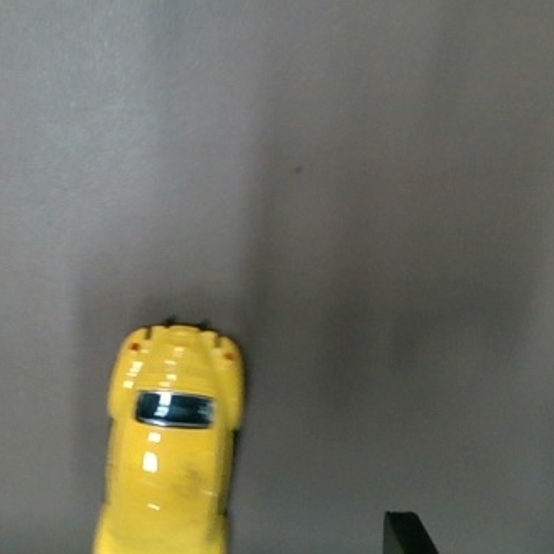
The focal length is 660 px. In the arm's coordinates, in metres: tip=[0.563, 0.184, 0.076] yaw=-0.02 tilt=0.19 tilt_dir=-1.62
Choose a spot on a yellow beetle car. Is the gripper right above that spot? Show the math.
Yellow beetle car: at (178, 379)
Where the gripper would land: (203, 415)
Offset right in the picture ~ -0.008 m
Offset up in the picture ~ 0.013 m
Picture right, in the arm's axes = (cos(yaw), sin(yaw)) = (cos(-0.02), sin(-0.02)) = (1.000, -0.020)
Picture up, in the arm's axes = (-sin(yaw), cos(yaw)) = (0.020, 1.000)
Move = offset right * picture right + offset up * picture up = -0.008 * (1.000, -0.020) + 0.013 * (0.020, 1.000) = (-0.008, 0.013) m
New position = tip + move = (0.563, 0.184) + (-0.008, 0.013) = (0.555, 0.197) m
Distance to move = sqrt((-0.008)**2 + 0.013**2) = 0.015 m
Lined up (within 0.02 m)? 0.015 < 0.02, so yes
